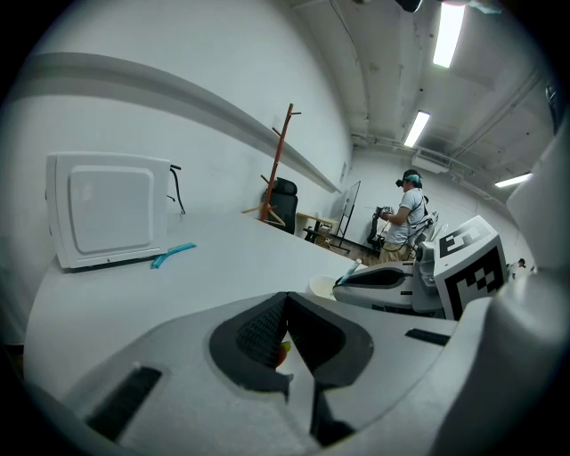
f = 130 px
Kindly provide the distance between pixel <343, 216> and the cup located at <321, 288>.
4.20 m
